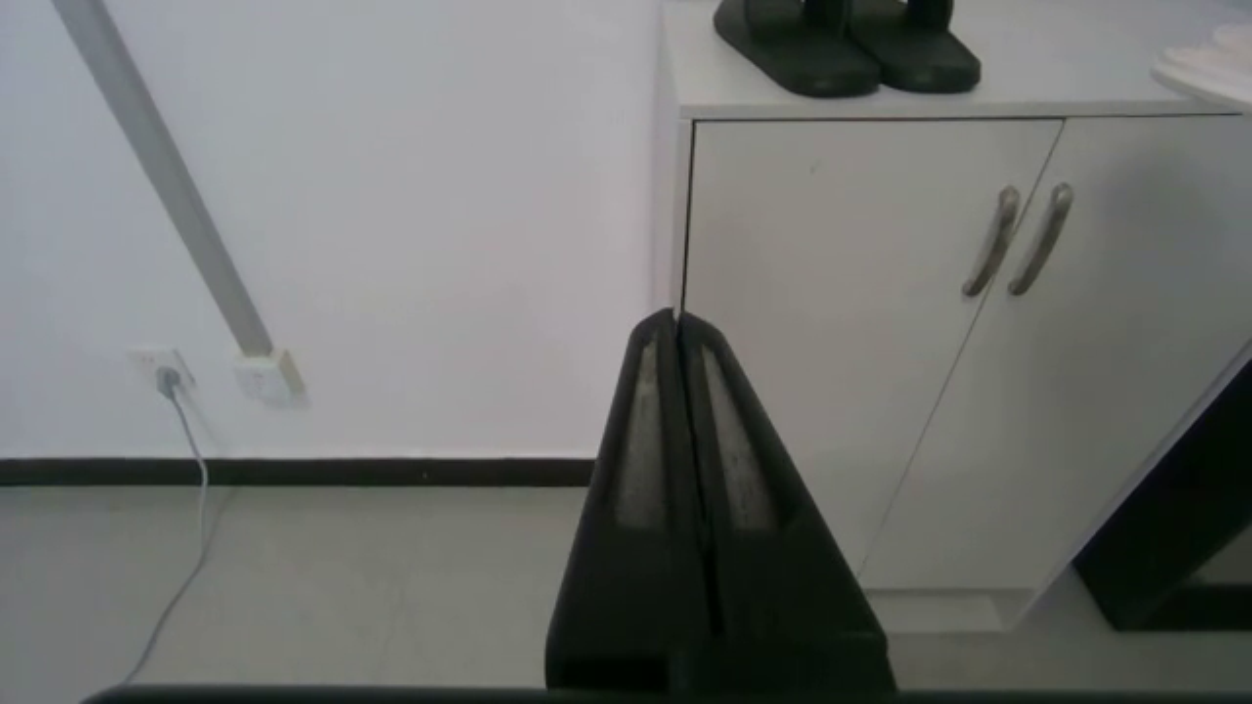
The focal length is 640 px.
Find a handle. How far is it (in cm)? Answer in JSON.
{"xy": [1006, 212], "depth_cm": 46.8}
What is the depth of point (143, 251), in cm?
82.1
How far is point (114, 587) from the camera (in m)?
0.998
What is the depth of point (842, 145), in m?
0.439
